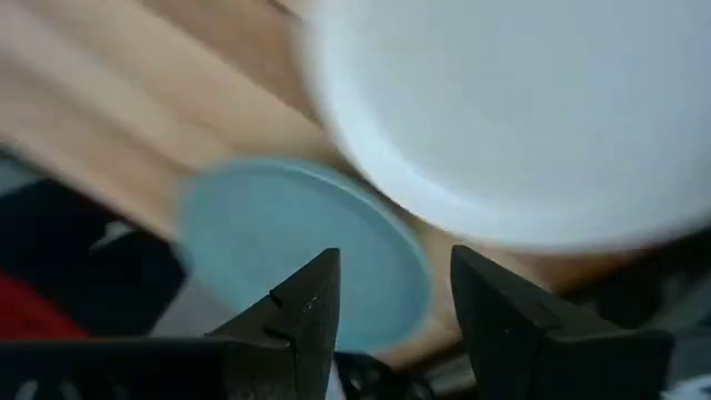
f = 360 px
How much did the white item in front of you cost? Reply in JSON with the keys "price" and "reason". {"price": null, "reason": "I can't tell what it cost from the photo."}
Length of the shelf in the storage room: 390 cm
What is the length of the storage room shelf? The storage room shelf is 390 cm long.
How far left or right, up or down, and forward or back must the fingertips move to reach the white plate seen at (500,111)? Right: 49 mm, up: 37 mm, forward: 61 mm.
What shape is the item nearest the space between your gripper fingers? It looks round, with a smooth curved edge.
What's the sideways correction so the jaws line up with the mint plate seen at (290,239)? Left: 58 mm.
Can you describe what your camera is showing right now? My black gripper fingers are over a blurry view of a pale blue-green plate-like object and a larger white one on a striped wooden surface.
